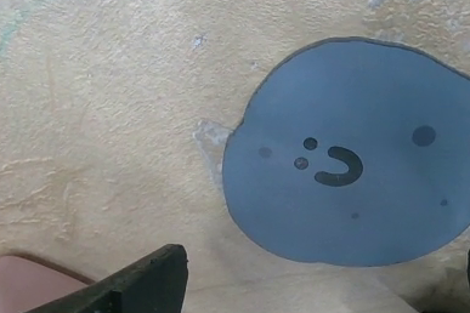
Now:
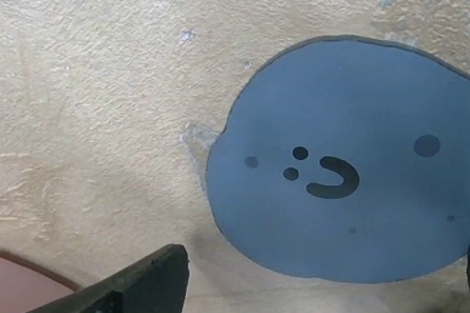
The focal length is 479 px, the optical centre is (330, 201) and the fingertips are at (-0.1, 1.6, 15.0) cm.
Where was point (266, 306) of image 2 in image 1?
[275, 293]
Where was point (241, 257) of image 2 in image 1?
[251, 246]
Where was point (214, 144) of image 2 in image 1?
[229, 138]
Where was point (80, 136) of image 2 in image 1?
[101, 138]
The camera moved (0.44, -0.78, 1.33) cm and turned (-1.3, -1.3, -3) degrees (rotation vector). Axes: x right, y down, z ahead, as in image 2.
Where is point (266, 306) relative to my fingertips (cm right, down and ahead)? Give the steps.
Same point in image 1: (275, 293)
Lens distortion: small
Without the rotation = (275, 293) rotated by (1.3, 1.3, 3) degrees = (282, 279)
Shift in y = 279 - 306 = -27 px
Pixels from centre = 279 - 201 = 78 px
Depth = (focal length * move down - pixels from centre * move ahead) / shift = (479 * (-0.78) - 78 * 1.33) / (-27) = (-373.62 - 103.74) / (-27) = -477.36 / (-27) = 17.7 cm
Right of the camera = (x - centre x) * depth / focal length = (266 - 330) * 17.7 / 479 = -2.4 cm
Down from the camera = (y - centre y) * depth / focal length = (306 - 201) * 17.7 / 479 = 3.9 cm
Offset = (right, down, depth) - fingertips = (-2.4, 3.9, 17.7) - (-0.1, 1.6, 15.0) = (-2.3, 2.3, 2.7) cm
Between the fingers? no
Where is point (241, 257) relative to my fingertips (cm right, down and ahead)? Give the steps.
Same point in image 1: (251, 246)
Lens distortion: small
Without the rotation = (251, 246) rotated by (1.3, 1.3, 3) degrees = (260, 231)
Shift in y = 231 - 257 = -26 px
Pixels from centre = 231 - 201 = 30 px
Depth = (focal length * move down - pixels from centre * move ahead) / shift = (479 * (-0.78) - 30 * 1.33) / (-26) = (-373.62 - 39.9) / (-26) = -413.52 / (-26) = 15.9 cm
Right of the camera = (x - centre x) * depth / focal length = (241 - 330) * 15.9 / 479 = -3.0 cm
Down from the camera = (y - centre y) * depth / focal length = (257 - 201) * 15.9 / 479 = 1.9 cm
Offset = (right, down, depth) - fingertips = (-3.0, 1.9, 15.9) - (-0.1, 1.6, 15.0) = (-2.9, 0.3, 0.9) cm
Between the fingers? maybe
